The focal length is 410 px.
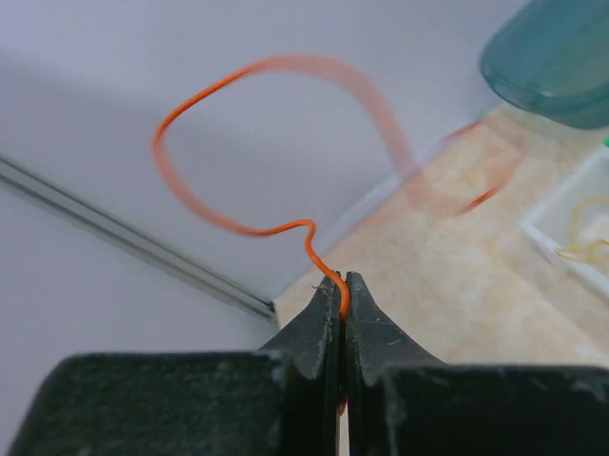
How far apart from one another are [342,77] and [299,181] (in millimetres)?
185

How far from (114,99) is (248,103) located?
0.178 m

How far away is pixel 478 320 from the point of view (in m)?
0.479

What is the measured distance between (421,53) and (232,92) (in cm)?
29.2

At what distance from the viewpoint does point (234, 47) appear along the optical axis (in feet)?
1.858

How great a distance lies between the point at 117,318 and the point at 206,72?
351mm

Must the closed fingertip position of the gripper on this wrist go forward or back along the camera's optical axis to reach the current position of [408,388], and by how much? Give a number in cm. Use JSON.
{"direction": "back", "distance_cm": 11.7}

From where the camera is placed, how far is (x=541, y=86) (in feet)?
1.959

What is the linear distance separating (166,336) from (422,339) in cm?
35.5

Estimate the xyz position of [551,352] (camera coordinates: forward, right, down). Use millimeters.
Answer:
(402, 257, 131)

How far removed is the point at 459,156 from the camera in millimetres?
645

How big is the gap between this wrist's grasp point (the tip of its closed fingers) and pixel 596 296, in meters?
0.387

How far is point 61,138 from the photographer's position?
59.1cm

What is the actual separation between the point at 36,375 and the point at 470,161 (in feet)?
2.007

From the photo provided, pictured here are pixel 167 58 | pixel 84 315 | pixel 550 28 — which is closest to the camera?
pixel 84 315

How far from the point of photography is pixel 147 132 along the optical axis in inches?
23.97

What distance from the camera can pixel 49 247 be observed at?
1.839 feet

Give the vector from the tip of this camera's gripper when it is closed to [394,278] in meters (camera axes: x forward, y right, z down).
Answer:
(0.459, 0.121, 0.057)

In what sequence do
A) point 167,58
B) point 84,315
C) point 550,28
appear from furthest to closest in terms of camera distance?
1. point 550,28
2. point 167,58
3. point 84,315

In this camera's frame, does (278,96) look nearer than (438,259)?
No

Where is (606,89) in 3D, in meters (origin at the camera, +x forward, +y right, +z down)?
(0.419, 0.333, -0.153)

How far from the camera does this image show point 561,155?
0.513 metres

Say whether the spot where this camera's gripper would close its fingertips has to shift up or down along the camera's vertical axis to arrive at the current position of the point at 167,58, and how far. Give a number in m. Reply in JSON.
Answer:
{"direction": "up", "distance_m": 0.244}

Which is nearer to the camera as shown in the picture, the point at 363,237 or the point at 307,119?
the point at 307,119

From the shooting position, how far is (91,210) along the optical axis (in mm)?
642

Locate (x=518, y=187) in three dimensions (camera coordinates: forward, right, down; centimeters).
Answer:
(53.5, 29.3, -5.5)

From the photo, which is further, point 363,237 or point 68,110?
point 363,237
